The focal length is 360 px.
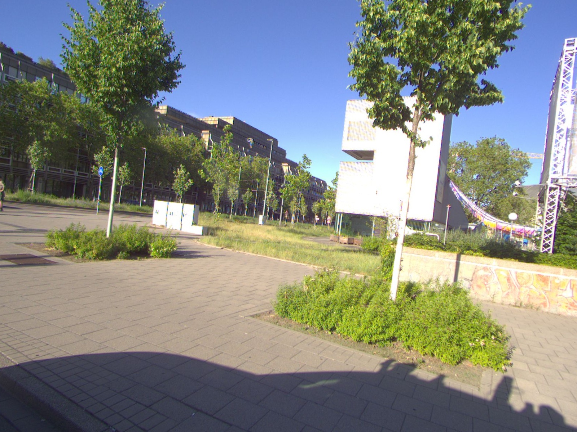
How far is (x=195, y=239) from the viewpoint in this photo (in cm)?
1482

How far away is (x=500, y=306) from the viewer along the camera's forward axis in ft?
24.1

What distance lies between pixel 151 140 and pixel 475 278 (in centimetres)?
852

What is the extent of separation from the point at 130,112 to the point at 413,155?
718 centimetres

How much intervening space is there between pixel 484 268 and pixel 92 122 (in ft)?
203

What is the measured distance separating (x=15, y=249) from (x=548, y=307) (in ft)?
37.7

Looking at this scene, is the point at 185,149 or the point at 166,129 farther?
the point at 185,149

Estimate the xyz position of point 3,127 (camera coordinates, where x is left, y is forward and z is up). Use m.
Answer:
(36.73, 47.81, 10.92)

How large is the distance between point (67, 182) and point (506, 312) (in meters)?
78.9

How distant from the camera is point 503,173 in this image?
68.6 m

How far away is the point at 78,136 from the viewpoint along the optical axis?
5932cm

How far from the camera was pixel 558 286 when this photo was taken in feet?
23.4

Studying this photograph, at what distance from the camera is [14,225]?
13.0m

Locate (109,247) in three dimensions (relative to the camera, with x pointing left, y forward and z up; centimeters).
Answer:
(388, 788, -67)

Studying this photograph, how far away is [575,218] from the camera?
44.8 feet

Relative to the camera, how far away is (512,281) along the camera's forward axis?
7.55 metres

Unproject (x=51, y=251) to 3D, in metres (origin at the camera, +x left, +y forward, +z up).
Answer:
(5.39, 8.33, -0.79)

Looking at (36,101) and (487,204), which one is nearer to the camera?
(36,101)

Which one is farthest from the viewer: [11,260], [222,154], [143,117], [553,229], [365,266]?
[222,154]

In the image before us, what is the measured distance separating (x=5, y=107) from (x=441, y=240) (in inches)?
2295

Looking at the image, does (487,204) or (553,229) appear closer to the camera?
(553,229)

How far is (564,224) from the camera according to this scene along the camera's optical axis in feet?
45.4

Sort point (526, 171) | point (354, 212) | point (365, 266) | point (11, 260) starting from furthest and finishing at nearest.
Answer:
point (526, 171) > point (354, 212) > point (365, 266) > point (11, 260)
